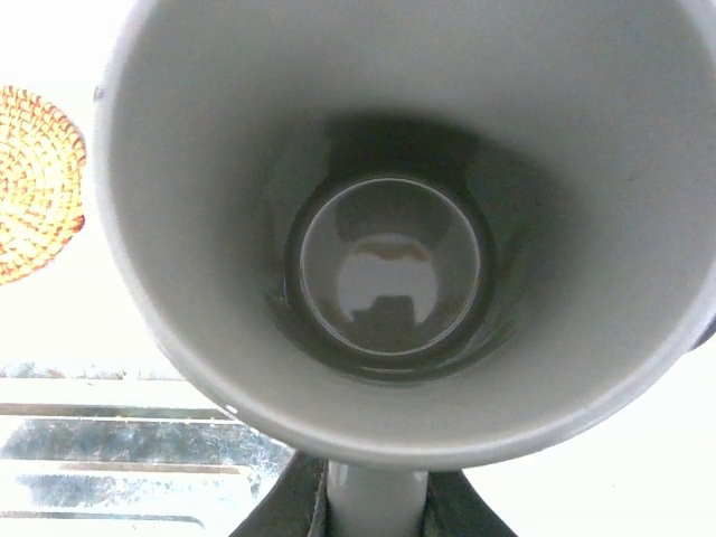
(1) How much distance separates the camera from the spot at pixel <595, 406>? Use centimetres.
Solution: Approximately 4.8cm
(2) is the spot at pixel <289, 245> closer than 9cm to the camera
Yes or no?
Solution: No
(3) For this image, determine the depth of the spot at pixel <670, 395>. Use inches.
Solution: Approximately 8.5in
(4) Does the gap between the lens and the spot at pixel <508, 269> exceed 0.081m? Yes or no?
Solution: Yes
